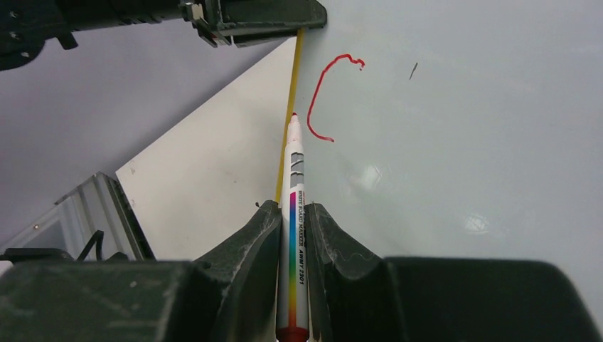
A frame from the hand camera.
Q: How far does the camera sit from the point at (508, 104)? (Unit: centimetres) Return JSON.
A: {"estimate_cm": 17.5}
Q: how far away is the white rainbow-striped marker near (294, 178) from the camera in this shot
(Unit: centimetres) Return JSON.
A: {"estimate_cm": 14.1}
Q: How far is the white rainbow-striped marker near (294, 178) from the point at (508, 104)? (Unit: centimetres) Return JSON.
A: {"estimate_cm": 13.3}
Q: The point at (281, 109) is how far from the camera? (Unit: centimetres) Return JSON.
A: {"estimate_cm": 49.5}
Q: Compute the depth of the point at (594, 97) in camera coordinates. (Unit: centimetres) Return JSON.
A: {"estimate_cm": 15.2}
